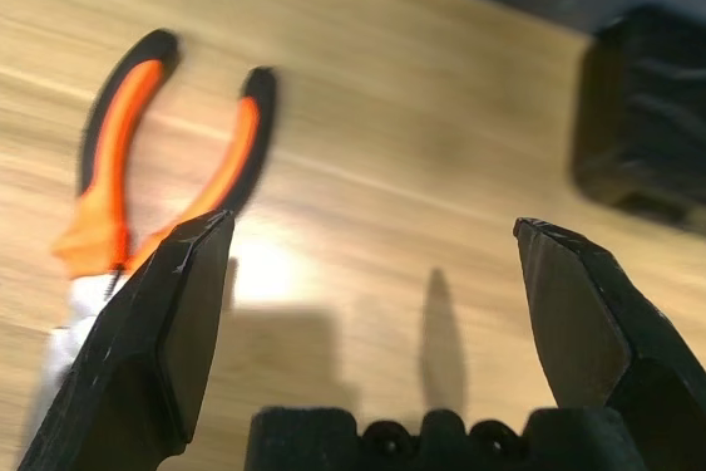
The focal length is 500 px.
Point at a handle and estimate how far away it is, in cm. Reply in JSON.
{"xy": [93, 248], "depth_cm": 15.9}
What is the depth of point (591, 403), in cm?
8.7
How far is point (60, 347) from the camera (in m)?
0.153
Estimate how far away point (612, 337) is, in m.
0.083
